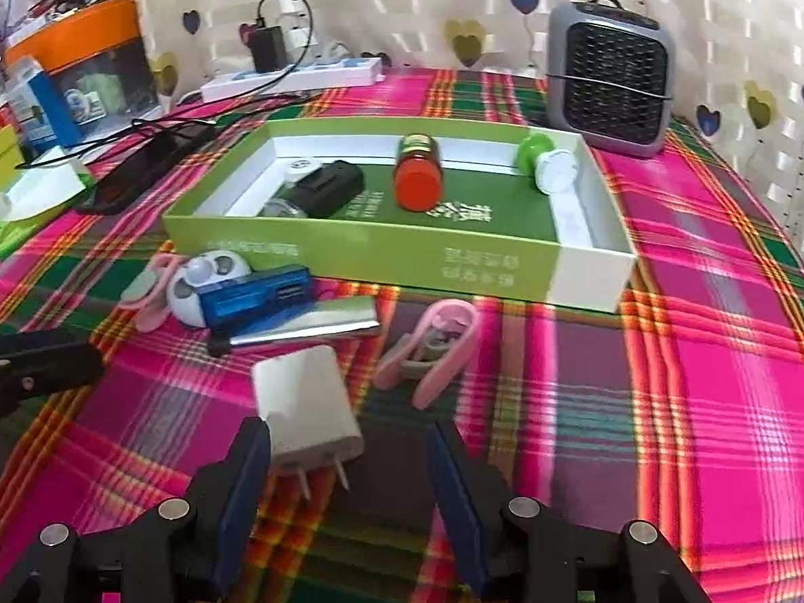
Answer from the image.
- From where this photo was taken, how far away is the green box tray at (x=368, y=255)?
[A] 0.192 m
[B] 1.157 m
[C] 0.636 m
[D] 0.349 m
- [A]
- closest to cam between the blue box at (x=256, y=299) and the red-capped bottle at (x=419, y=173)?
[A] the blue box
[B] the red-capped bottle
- [A]
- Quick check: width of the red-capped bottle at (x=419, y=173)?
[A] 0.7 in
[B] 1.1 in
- [B]
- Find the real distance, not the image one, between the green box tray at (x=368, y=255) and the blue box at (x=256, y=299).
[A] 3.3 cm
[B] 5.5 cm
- [B]
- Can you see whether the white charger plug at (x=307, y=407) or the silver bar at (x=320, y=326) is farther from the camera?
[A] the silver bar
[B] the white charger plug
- [A]
